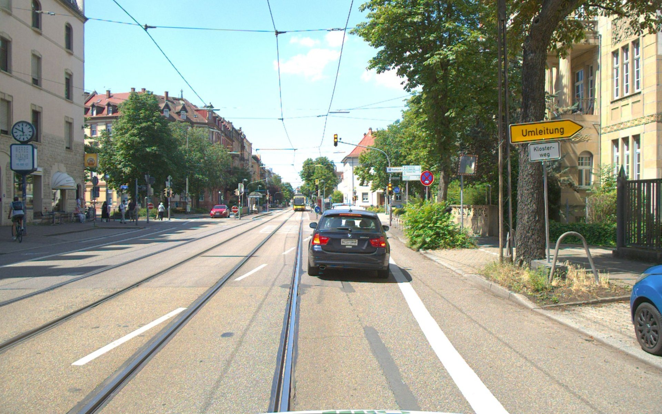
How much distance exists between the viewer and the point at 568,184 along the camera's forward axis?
2645 cm

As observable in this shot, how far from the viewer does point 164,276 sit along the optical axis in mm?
12109

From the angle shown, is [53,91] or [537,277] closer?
[537,277]

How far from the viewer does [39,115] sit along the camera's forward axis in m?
36.8

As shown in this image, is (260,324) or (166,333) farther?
(260,324)

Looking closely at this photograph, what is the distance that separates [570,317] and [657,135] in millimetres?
18540

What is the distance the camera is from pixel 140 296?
30.9 ft

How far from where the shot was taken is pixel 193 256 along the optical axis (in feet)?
55.2

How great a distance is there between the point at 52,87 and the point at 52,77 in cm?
71

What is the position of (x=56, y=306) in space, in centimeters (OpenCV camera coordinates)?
(-433, 151, 862)

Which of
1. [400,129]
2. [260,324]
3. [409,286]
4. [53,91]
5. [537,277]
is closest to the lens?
[260,324]

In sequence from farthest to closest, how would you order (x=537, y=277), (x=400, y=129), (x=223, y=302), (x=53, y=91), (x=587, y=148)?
(x=400, y=129) → (x=53, y=91) → (x=587, y=148) → (x=537, y=277) → (x=223, y=302)

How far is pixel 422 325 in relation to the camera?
7261 mm

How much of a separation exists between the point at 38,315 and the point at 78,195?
128 ft

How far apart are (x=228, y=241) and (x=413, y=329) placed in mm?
17689

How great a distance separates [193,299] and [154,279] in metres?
2.84

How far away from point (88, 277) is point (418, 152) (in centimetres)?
3930

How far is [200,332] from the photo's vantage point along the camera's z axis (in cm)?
671

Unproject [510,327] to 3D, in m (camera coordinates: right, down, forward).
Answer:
(2.30, 1.57, 7.39)

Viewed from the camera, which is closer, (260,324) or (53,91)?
(260,324)

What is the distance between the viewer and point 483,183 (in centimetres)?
3113

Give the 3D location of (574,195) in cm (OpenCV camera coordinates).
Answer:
(1186, -41, 2768)

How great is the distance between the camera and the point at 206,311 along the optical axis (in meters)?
8.12
